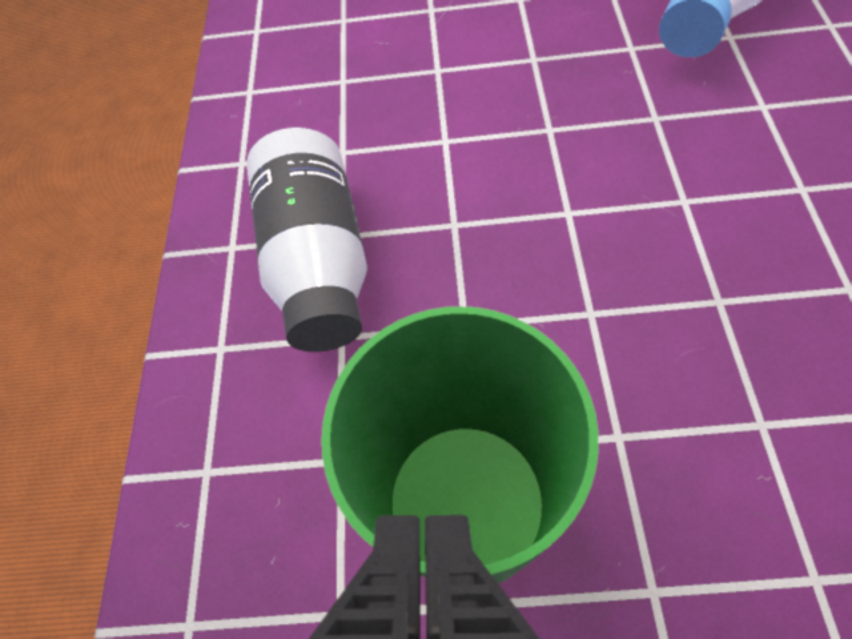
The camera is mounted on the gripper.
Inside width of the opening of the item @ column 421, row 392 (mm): 58
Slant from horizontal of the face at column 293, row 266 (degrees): 30
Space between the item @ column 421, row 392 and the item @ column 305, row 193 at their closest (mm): 46
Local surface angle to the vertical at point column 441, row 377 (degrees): 1
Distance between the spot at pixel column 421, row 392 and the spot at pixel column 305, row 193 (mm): 101
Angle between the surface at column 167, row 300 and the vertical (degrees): 90
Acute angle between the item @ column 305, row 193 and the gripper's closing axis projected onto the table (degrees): 77
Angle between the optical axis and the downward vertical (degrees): 28
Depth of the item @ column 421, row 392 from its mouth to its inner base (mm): 93
